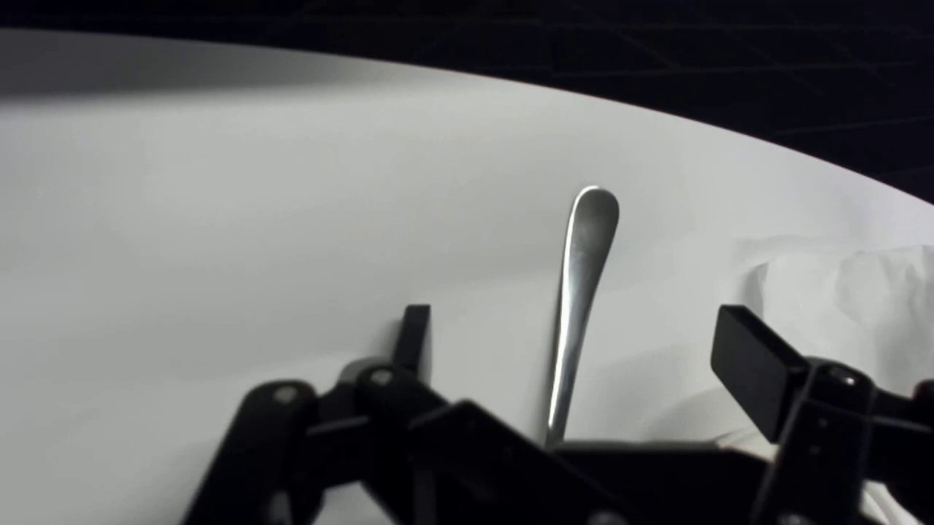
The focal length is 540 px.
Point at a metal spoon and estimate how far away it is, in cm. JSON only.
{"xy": [584, 270], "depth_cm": 19.0}
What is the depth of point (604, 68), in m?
1.171
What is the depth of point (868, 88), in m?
1.477
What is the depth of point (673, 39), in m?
1.248
